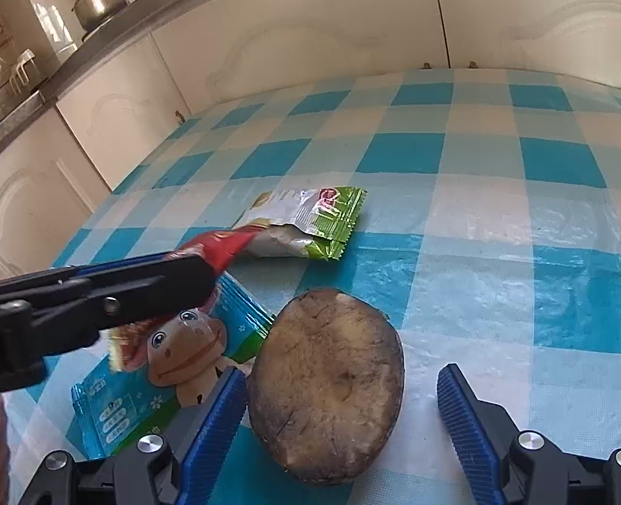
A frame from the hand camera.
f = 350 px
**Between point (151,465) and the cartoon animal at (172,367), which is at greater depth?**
cartoon animal at (172,367)

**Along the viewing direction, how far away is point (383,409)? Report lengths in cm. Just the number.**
9.7

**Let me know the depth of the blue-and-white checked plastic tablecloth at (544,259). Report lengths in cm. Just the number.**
13.8

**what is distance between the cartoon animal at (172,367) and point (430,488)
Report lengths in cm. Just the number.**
11.9

